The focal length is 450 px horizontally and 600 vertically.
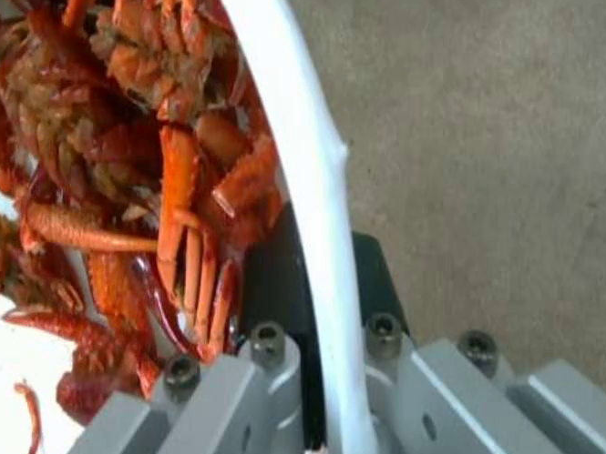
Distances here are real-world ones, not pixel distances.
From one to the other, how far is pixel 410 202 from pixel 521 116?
187 mm

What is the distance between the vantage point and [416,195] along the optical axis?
2.417 ft

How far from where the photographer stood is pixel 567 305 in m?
0.70

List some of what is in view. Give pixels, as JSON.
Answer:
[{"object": "shrimp", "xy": [105, 109]}]

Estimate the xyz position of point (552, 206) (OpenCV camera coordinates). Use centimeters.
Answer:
(36.9, -2.3, 68.8)

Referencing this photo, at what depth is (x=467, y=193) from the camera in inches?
28.21

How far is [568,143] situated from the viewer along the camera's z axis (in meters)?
0.67

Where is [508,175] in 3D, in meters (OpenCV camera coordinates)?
(0.312, -0.060, 0.698)

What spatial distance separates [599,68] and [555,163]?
0.369 ft

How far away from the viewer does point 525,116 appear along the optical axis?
68.2 cm

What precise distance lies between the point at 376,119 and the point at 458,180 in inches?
5.78

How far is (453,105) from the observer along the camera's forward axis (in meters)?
0.71

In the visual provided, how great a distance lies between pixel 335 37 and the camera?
73.8 centimetres

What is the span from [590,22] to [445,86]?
0.655ft

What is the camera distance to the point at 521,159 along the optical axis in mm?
690
